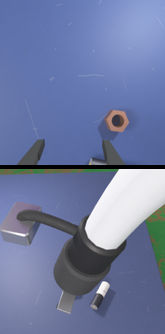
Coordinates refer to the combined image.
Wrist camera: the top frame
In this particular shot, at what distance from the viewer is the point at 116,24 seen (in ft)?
0.946

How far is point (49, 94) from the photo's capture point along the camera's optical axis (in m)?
0.256

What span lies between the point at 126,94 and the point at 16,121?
186 millimetres

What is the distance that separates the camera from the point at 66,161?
0.798ft

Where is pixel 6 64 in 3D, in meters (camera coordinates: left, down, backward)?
(0.125, -0.030, -0.255)

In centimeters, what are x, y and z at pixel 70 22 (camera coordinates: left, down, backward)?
(2.1, -10.8, -27.9)

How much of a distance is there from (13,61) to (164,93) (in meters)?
0.269

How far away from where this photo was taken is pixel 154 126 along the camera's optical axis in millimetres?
268

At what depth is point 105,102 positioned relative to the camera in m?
0.264

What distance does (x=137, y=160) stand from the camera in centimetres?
25.6

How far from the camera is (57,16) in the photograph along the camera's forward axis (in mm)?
277

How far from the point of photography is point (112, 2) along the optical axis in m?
0.294

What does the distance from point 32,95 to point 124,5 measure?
0.236m

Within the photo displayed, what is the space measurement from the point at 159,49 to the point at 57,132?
236mm

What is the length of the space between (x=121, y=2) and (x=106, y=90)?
17.1cm

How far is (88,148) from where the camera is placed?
25.0 cm

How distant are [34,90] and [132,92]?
16.8 centimetres

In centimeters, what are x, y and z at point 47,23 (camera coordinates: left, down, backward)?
(6.1, -10.4, -27.3)
